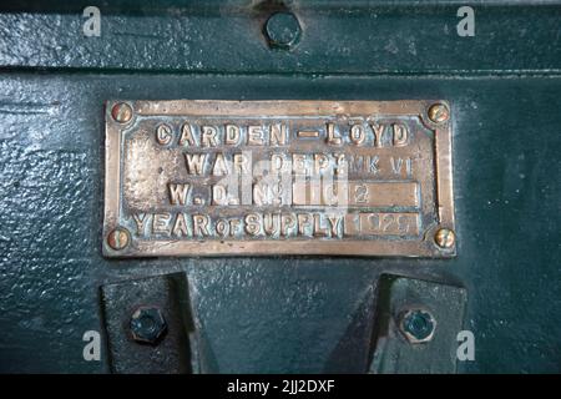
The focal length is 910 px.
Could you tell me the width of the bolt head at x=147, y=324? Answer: about 0.5 inches
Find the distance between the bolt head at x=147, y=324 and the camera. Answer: about 13.3 inches
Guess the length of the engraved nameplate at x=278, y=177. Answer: about 5.2 inches
